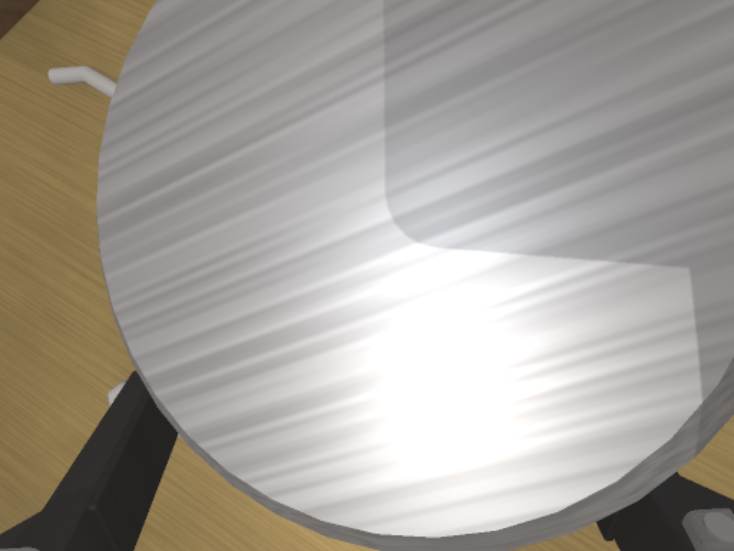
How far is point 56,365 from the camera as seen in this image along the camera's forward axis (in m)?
0.204

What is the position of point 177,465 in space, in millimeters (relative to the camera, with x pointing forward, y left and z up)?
(190, 76, -76)

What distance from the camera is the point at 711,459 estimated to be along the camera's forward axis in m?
0.140

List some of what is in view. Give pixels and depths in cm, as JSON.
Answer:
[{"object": "can", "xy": [429, 254], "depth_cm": 3.9}]

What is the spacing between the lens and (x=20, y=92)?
0.206 metres

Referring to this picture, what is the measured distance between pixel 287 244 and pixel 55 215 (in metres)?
0.206

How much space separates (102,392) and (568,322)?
21.1cm

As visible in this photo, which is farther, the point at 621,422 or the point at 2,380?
the point at 2,380

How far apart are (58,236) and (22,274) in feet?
0.086

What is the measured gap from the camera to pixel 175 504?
0.190 m

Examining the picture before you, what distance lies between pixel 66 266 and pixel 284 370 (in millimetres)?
200

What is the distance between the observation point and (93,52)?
195 mm

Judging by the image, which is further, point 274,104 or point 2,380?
point 2,380

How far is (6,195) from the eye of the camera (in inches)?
8.25

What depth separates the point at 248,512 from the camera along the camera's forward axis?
0.596 ft

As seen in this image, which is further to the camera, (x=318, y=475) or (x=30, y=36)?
(x=30, y=36)

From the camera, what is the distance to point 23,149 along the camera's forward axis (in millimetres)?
206

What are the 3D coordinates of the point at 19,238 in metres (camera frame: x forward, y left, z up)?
(0.208, 0.153, 0.016)
